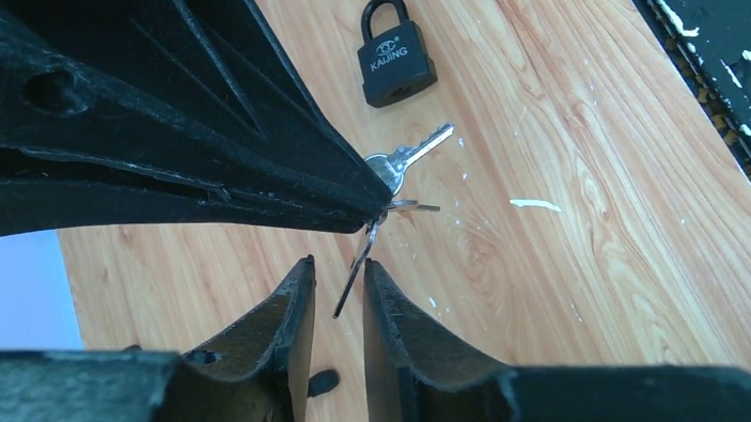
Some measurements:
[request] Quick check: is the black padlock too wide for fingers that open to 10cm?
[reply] No.
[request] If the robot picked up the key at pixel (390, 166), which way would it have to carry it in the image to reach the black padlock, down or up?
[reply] up
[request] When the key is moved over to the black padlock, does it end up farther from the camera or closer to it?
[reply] farther
